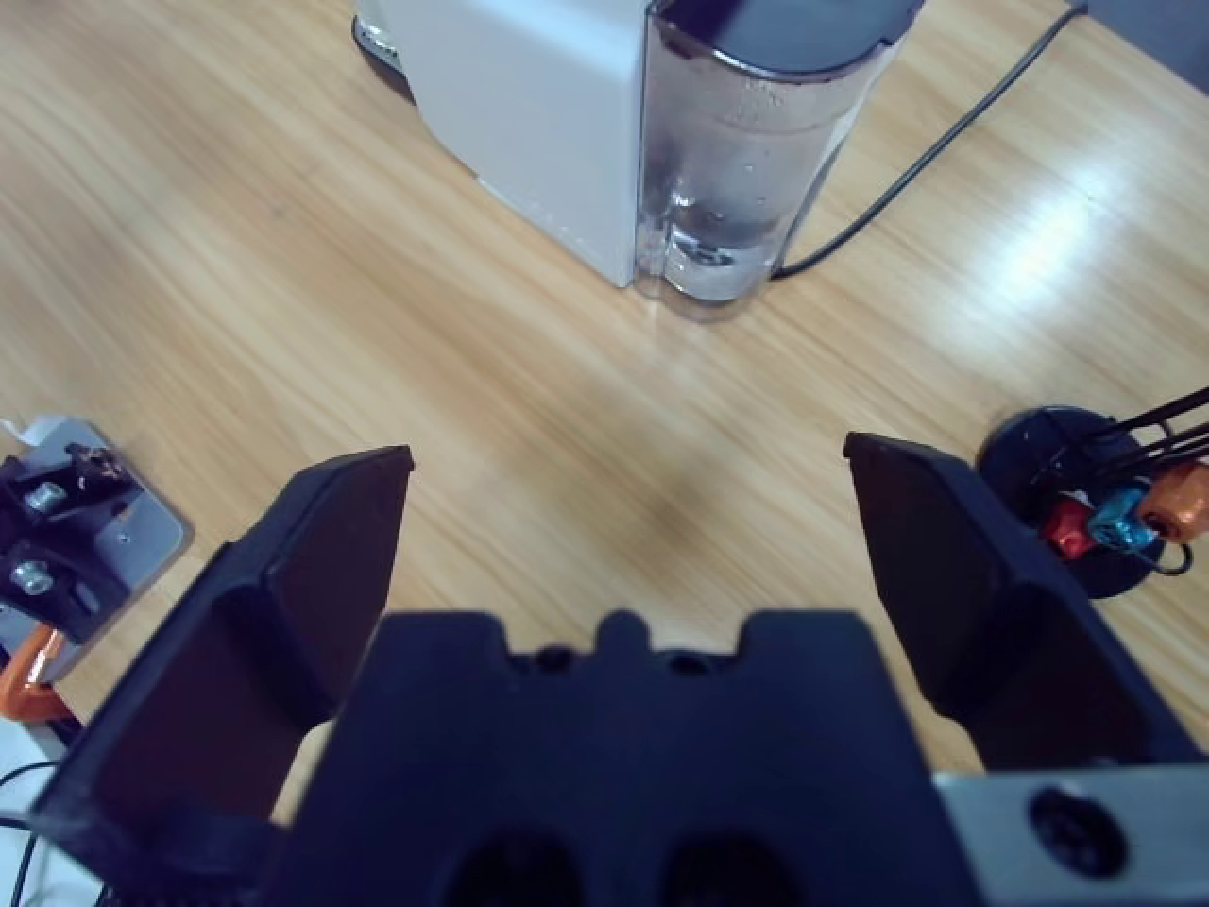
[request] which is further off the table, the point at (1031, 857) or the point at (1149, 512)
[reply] The one that's higher is the point at (1031, 857).
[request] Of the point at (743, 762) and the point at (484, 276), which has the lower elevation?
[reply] Of the point at (743, 762) and the point at (484, 276), the point at (484, 276) is lower.
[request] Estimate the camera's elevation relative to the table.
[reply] The camera is 12.3 inches above the table.
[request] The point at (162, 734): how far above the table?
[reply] Measured up from the table, the point at (162, 734) is at 9.7 inches.
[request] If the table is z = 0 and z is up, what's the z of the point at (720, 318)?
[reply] Relative to the table, the height of the point at (720, 318) is 0.0 inches.
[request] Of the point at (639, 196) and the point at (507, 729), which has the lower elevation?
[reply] Of the point at (639, 196) and the point at (507, 729), the point at (639, 196) is lower.
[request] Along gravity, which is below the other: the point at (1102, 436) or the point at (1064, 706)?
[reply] The one that's lower is the point at (1102, 436).
